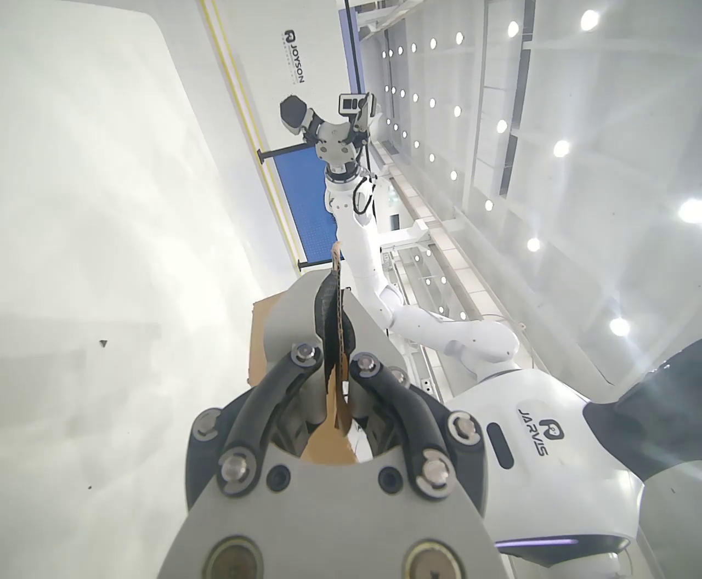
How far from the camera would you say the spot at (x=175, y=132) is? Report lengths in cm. 42.1
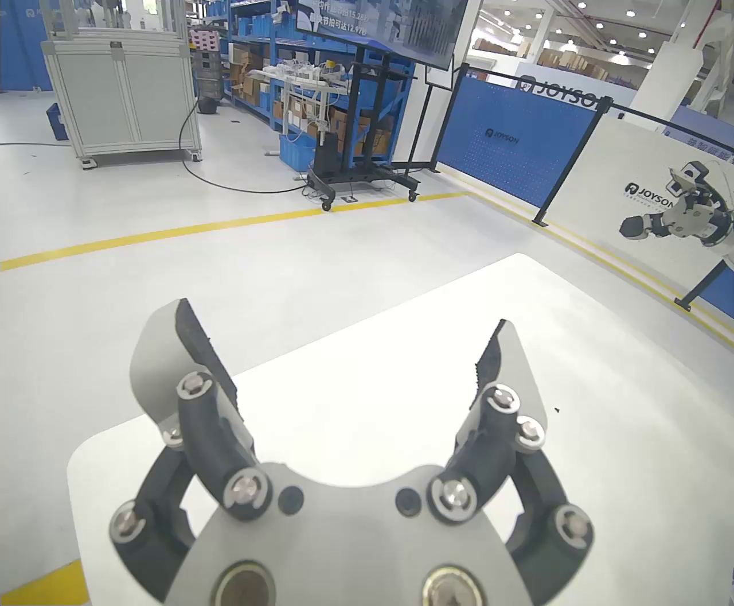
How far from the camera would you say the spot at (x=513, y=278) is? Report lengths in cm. 66.9
